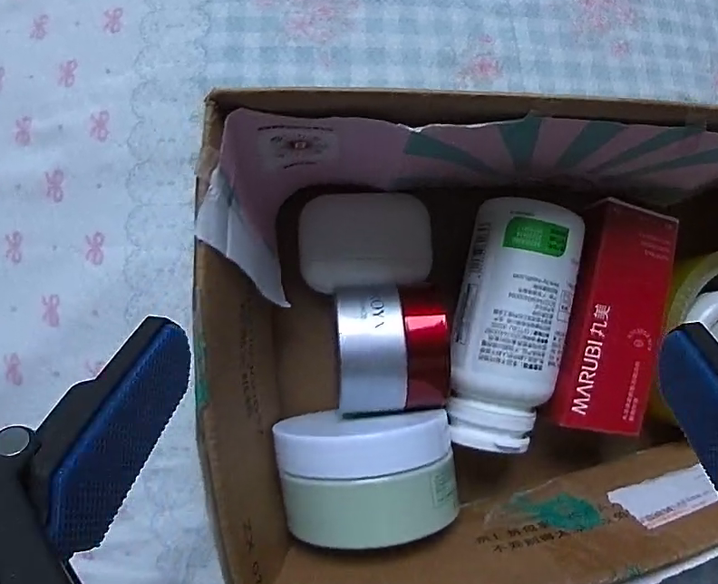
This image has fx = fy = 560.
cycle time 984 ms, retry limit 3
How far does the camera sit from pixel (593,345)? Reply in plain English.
Estimated at 21.7 cm.
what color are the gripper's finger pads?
Dark blue
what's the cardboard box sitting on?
It's on a light-coloured cloth with pink bow prints and a blue checked section.
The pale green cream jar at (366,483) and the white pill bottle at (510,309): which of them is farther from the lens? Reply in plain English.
The more distant is the white pill bottle.
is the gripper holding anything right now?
No, there's nothing between its fingers.
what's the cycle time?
984 ms
